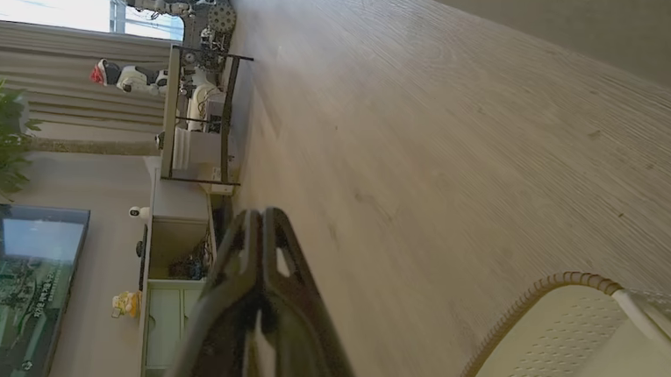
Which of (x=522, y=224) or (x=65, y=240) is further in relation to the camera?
(x=65, y=240)

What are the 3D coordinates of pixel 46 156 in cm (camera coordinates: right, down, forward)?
(-212.1, -22.2, 290.8)

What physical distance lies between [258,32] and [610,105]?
207.9 centimetres

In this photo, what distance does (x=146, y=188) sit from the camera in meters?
2.95

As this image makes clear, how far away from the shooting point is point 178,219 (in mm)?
2322

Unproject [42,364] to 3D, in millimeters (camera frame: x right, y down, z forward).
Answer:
(-1310, 803, 1828)

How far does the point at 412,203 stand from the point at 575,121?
36.5cm

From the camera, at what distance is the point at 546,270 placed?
23.86 inches

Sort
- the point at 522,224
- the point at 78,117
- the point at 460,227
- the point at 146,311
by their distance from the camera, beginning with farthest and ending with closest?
1. the point at 78,117
2. the point at 146,311
3. the point at 460,227
4. the point at 522,224

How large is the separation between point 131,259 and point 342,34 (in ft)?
6.30

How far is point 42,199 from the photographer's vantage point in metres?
2.61

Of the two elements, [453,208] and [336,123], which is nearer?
[453,208]

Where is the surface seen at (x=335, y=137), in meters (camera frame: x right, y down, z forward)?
(-0.002, -0.146, 1.254)

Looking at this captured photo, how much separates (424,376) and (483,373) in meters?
0.39

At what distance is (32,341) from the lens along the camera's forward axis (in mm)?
1883

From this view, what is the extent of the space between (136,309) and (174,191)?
0.70 meters

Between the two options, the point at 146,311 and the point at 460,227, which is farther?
the point at 146,311

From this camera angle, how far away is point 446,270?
31.07 inches

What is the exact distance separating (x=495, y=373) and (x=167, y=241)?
217.8 centimetres

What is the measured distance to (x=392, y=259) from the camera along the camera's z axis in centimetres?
95.5

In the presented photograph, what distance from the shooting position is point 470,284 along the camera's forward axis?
0.74m

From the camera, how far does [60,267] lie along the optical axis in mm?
2225

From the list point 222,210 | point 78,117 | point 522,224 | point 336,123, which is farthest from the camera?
point 78,117
